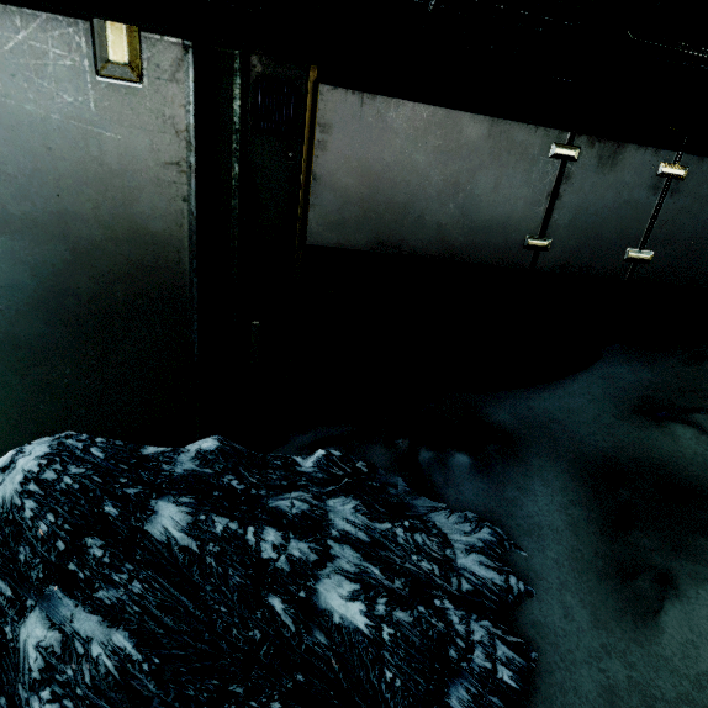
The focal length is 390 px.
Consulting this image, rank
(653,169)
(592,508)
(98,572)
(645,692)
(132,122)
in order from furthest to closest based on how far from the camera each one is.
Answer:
(653,169)
(592,508)
(132,122)
(645,692)
(98,572)

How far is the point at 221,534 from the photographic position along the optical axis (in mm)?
1083

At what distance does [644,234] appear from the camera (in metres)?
1.80

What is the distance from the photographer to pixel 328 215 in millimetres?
1574

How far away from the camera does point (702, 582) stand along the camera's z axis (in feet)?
4.01

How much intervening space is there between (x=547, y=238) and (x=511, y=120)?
1.72 feet

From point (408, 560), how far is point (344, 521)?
235mm

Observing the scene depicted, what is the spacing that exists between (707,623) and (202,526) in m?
1.45

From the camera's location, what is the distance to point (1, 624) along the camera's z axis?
910mm

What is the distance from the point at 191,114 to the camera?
1367 millimetres

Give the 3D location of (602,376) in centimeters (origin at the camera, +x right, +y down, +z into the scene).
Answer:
(134, 12, 212)

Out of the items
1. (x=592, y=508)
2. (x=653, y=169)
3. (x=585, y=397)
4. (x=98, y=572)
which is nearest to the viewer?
(x=98, y=572)

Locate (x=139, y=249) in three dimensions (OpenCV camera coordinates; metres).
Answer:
(-0.84, -0.41, 1.54)

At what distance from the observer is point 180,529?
1.05 meters

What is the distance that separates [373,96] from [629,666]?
1.98m

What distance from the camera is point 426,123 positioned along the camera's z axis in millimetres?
1477

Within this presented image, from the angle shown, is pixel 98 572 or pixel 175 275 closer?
pixel 98 572

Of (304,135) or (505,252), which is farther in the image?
(505,252)

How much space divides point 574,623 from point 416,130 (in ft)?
5.79

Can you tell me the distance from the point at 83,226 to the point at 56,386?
2.38 feet

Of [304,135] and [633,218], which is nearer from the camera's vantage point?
[304,135]

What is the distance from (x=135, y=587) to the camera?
0.97 m

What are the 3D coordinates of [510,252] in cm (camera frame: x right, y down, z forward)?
(70, -46, 174)
